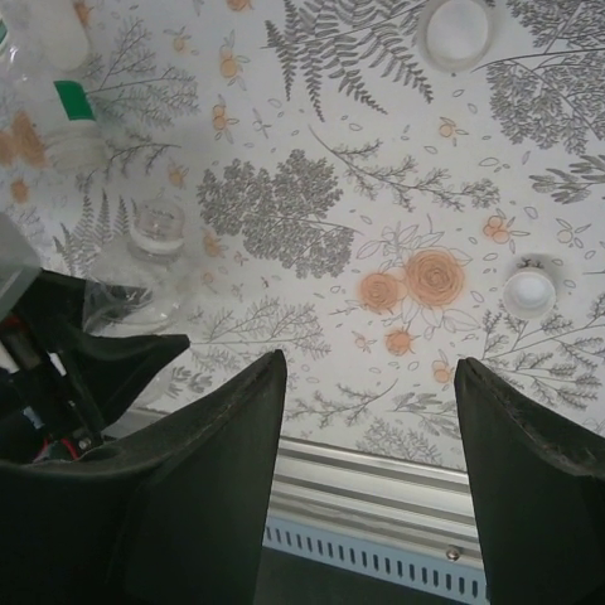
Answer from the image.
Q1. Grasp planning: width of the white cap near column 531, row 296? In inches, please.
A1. The white cap near column 531, row 296: about 1.2 inches.

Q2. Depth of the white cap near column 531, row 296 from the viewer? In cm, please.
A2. The white cap near column 531, row 296 sits about 29.9 centimetres away.

